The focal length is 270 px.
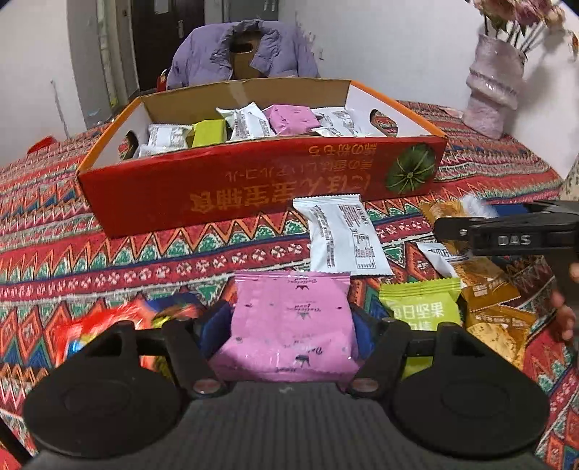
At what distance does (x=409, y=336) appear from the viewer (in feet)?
0.284

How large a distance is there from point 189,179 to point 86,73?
292.7 cm

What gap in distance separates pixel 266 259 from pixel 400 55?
42.49 inches

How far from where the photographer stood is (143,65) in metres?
3.210

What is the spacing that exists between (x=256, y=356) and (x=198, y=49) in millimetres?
1121

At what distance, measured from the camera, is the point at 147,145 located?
27.5 centimetres

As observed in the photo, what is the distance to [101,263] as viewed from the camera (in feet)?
0.600

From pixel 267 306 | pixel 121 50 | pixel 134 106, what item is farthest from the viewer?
pixel 121 50

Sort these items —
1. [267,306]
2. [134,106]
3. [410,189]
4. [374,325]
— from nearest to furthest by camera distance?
[374,325] → [267,306] → [410,189] → [134,106]

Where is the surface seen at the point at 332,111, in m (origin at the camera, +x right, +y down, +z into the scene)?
(0.071, -0.202, 0.383)

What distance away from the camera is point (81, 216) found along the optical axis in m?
0.222

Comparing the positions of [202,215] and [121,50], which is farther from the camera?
[121,50]

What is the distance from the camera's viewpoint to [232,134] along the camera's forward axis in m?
0.312

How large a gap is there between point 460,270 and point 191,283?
0.630 feet

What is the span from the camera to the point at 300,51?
35.21 inches

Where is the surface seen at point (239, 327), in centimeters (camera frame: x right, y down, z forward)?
(-2.2, 4.0, 11.9)

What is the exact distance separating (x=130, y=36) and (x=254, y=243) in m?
4.692

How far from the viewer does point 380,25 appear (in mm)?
844

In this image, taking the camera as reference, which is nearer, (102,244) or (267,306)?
(267,306)

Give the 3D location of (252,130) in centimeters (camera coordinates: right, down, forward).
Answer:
(-4.5, -14.0, 32.2)

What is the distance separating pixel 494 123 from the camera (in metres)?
0.429

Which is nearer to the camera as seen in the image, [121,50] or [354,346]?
[354,346]

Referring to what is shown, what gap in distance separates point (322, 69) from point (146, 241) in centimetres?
174.4
